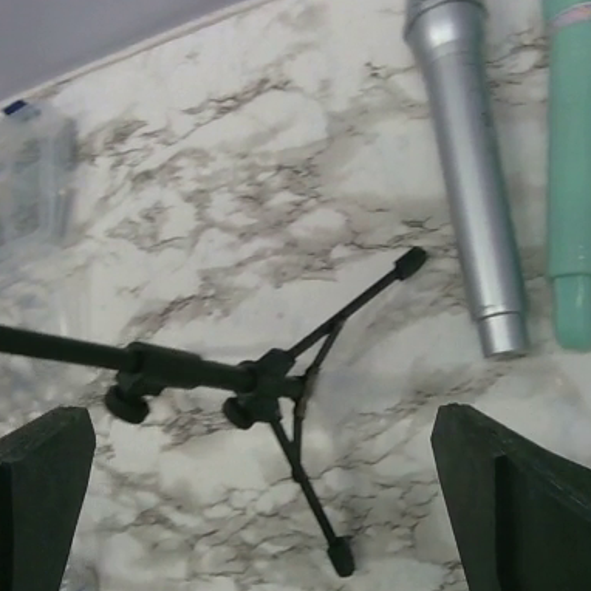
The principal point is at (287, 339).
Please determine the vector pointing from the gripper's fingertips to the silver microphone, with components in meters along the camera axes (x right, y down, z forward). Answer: (0.097, -0.208, 0.196)
